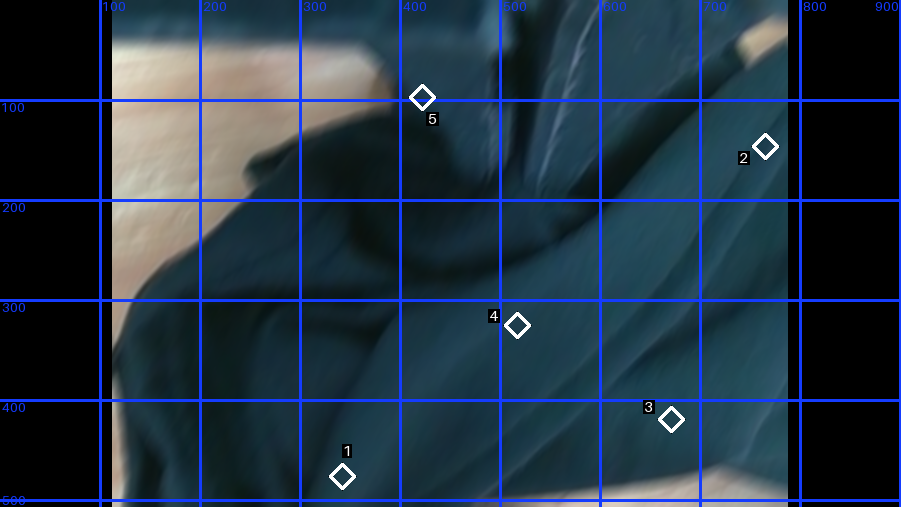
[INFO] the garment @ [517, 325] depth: 15.2cm
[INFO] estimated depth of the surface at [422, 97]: 9.9cm
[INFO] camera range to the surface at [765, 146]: 18.3cm
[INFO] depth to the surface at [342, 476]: 15.7cm
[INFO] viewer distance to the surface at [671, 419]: 18.0cm
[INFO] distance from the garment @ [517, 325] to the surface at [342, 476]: 4.1cm
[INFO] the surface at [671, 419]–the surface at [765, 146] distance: 5.9cm
